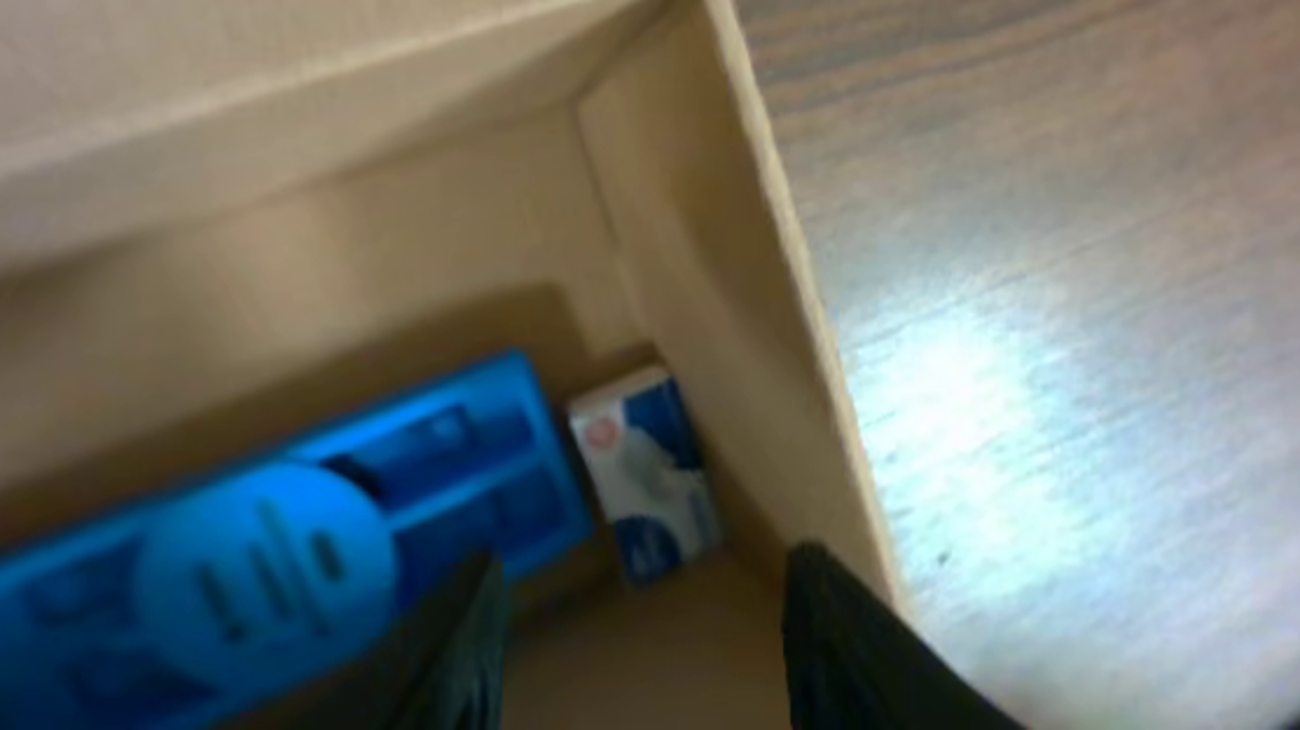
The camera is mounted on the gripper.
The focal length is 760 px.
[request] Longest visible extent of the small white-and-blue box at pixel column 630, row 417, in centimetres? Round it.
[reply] 5
